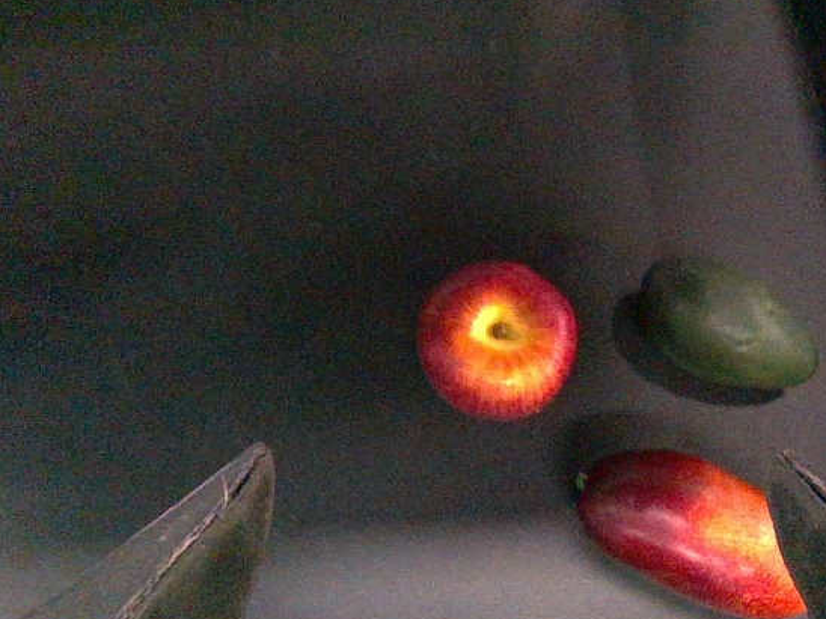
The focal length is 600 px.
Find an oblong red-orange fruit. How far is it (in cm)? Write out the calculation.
Location: (689, 532)
Edge pixels: (666, 586), (728, 474)
Size in the image = sqrt((728 - 666)^2 + (586 - 474)^2) = 128 px
Physical size: about 5.8 cm
Distance = focal length * physical size / size in the image = 600 * 5.8 / 128 = 27.2 cm
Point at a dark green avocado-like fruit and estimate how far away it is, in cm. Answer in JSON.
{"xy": [728, 326], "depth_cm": 30.0}
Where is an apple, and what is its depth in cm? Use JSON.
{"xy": [496, 338], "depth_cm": 29.0}
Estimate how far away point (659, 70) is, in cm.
40.6
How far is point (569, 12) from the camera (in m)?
0.425
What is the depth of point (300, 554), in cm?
31.3
